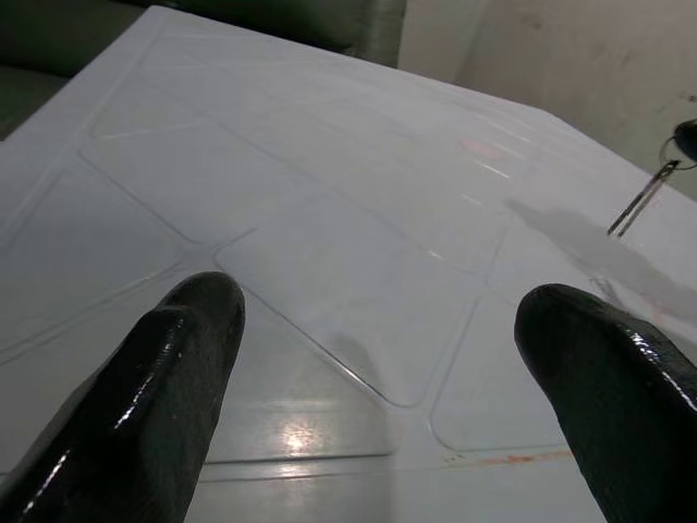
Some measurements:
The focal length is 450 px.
Compute the depth difference, pixel x=120, y=146 minus pixel x=413, y=393.
Answer: 0.088 m farther.
Pixel x=565, y=226 is how far from the camera?
Answer: Pixel x=565, y=226 sits about 0.364 m away.
What is the distance between pixel x=677, y=265 and pixel x=565, y=226, measured point to point?
Answer: It's about 0.099 m.
What is the depth value of pixel x=225, y=287?
Answer: About 0.093 m.
how far away is pixel x=451, y=292 from the camera in this shot
Answer: Somewhere near 0.226 m.
Please determine how far apart pixel x=451, y=292 and pixel x=554, y=163 are.
Answer: Approximately 0.384 m.
